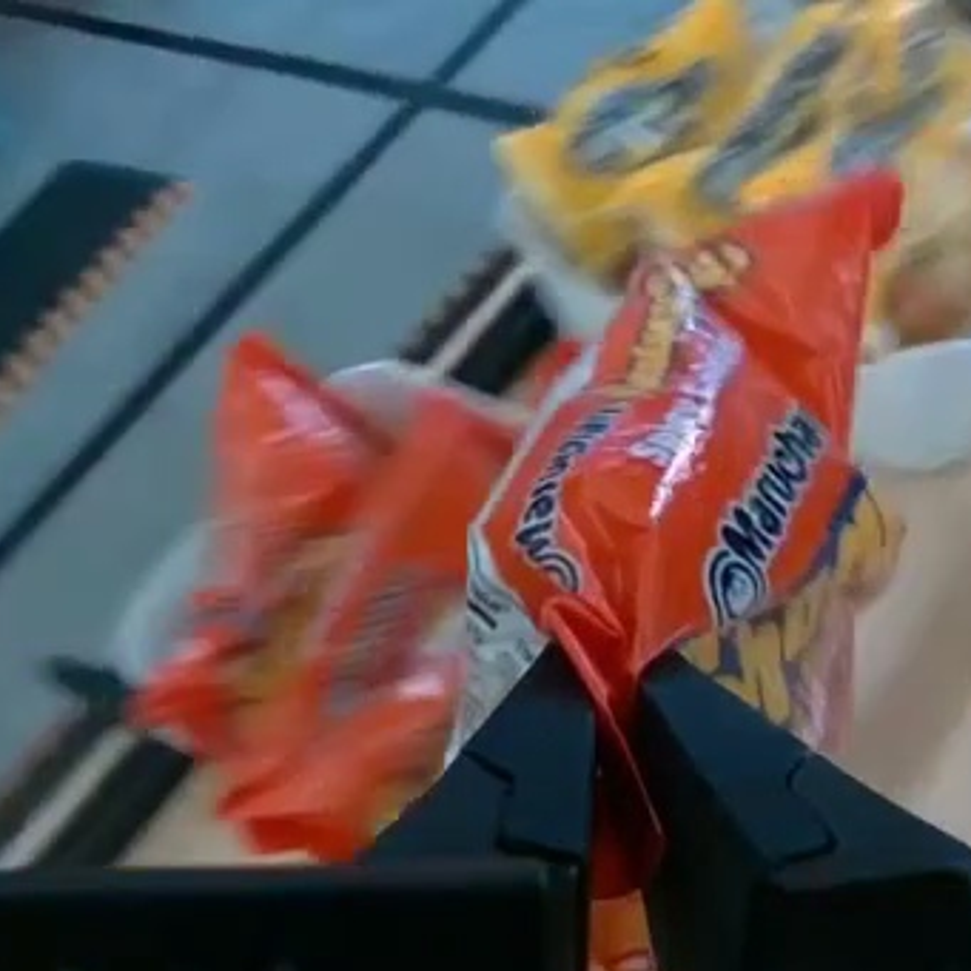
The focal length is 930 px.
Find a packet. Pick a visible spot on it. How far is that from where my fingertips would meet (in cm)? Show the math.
Where the fingertips would meet: pixel (605, 683), depth ≈ 11.0 cm
Packet: pixel (647, 109), depth ≈ 35.6 cm
Forward = object depth − fingertip depth = 35.6 − 11.0 = 24.6 cm
Right of the fingertips ≈ 3.9 cm
Down from the fingertips ≈ -17.9 cm
Distance = √(forward² + right² + down²) = √(24.6² + 3.9² + (-17.9)²) = 30.7 cm
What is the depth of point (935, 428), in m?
0.318
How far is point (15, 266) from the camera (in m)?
2.171
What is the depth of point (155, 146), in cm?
229.9
